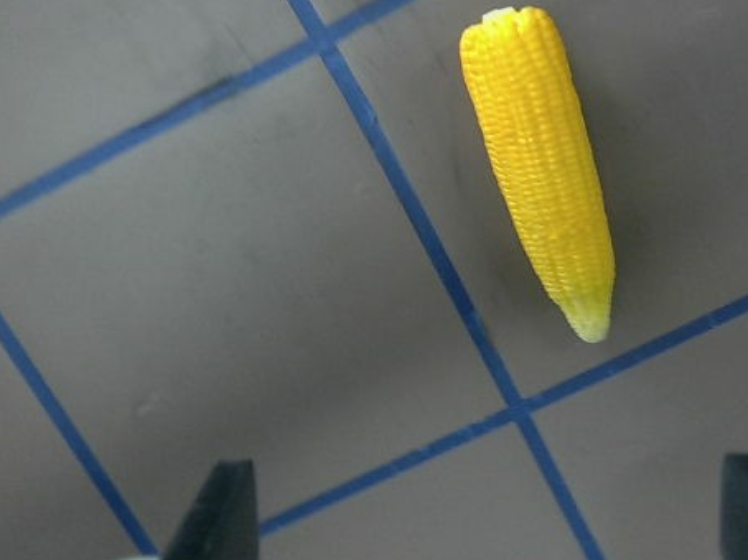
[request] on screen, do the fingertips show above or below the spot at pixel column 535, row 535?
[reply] The fingertips appear above the spot at pixel column 535, row 535 in the frame.
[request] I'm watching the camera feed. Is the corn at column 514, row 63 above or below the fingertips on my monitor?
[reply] In the picture, the corn at column 514, row 63 is above the fingertips.
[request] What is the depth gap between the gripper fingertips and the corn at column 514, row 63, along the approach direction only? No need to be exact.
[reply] Looks like 8 in.
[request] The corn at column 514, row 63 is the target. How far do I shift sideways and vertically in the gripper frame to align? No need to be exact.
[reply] It's 1 in right and 4 in up.
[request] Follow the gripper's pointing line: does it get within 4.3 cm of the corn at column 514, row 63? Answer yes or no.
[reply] No
